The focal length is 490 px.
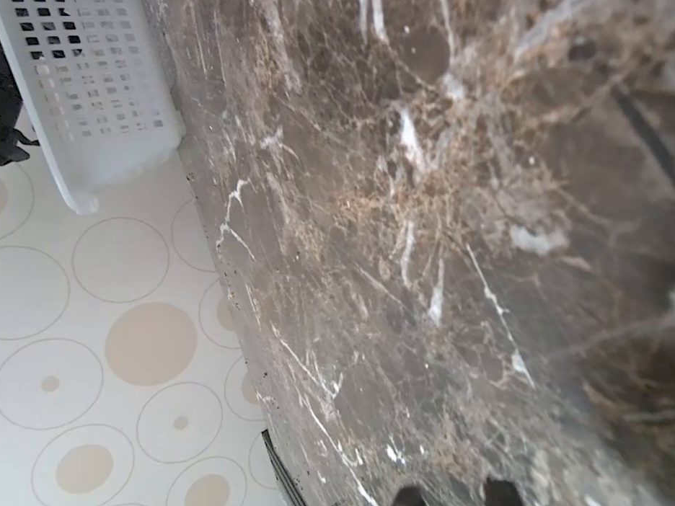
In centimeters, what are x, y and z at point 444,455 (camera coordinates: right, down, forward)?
(3.7, 6.4, 16.4)

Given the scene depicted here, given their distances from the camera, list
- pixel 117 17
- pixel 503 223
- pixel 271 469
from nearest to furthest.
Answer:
pixel 503 223 → pixel 117 17 → pixel 271 469

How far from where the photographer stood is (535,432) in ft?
0.36

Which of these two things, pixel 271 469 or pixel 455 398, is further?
pixel 271 469

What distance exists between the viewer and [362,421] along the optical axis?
0.25 meters

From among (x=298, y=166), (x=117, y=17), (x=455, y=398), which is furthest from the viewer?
(x=117, y=17)

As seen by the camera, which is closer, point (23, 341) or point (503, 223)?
point (503, 223)

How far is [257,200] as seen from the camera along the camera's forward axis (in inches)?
12.52

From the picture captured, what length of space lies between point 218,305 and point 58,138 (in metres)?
0.35

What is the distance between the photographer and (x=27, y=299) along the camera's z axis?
688 millimetres

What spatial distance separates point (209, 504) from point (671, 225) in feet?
2.69

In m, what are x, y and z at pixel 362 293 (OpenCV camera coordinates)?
(0.011, 0.015, 0.192)

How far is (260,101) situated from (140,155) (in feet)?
0.95

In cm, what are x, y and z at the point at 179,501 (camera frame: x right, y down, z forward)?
(-20.8, 32.2, 76.2)

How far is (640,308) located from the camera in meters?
0.07

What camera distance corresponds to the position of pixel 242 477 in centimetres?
79.0

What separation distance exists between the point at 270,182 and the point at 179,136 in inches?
11.01

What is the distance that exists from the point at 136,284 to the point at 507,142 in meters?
0.70

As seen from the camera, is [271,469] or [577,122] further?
[271,469]

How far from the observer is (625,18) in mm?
59

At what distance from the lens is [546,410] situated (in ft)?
0.34

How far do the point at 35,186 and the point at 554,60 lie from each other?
72.1cm

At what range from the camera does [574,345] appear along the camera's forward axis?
8.8 centimetres
